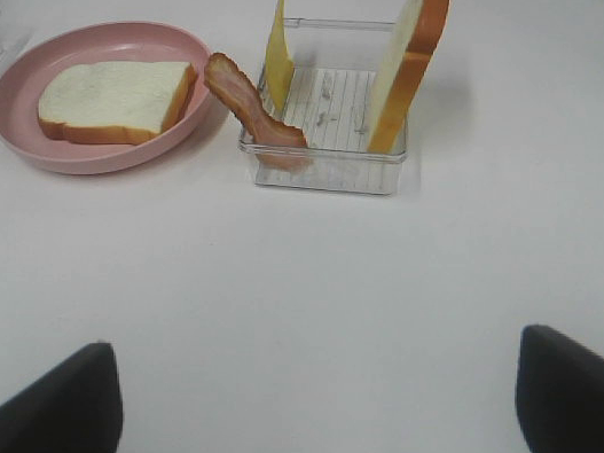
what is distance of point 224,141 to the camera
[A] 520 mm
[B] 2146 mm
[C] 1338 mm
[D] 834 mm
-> [A]
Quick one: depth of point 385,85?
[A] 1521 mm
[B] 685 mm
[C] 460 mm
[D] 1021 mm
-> [C]
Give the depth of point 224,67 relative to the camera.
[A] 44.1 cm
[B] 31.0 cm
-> [A]
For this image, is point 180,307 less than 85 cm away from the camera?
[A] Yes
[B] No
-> [A]
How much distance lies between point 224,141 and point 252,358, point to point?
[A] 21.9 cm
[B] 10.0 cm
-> [A]
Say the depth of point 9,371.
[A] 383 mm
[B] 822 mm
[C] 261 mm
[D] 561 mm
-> [A]
